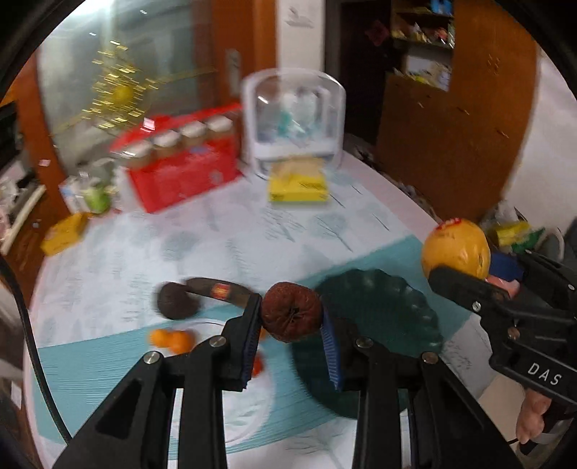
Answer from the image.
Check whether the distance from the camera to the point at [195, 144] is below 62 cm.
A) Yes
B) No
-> A
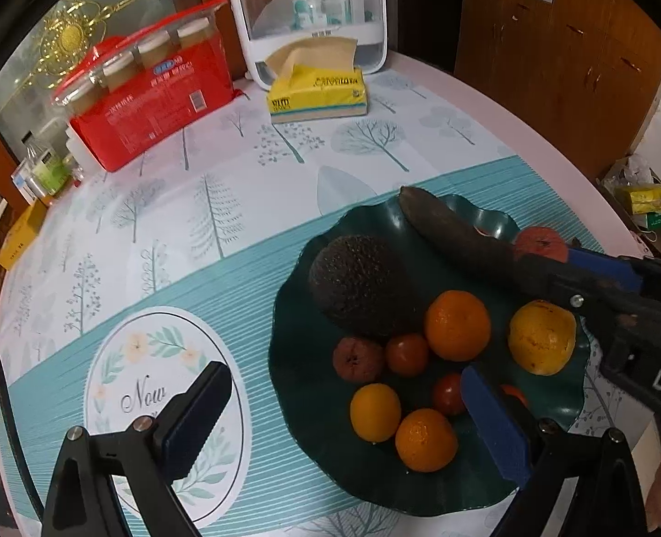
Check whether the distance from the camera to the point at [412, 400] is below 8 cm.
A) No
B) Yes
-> A
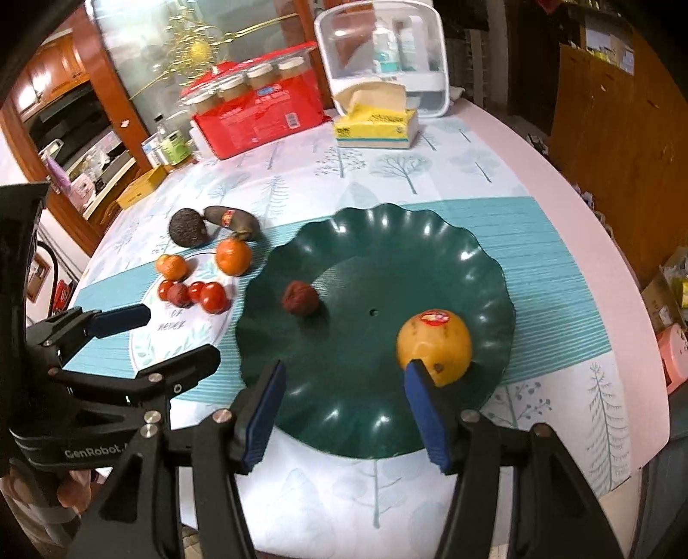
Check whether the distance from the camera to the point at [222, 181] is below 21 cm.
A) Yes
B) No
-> B
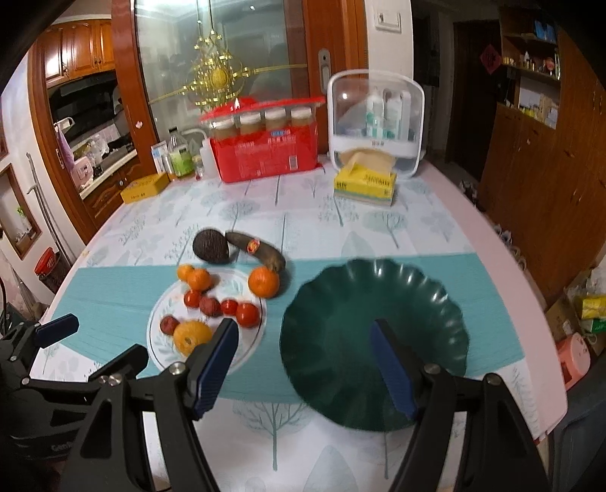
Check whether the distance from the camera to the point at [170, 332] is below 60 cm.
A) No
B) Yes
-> B
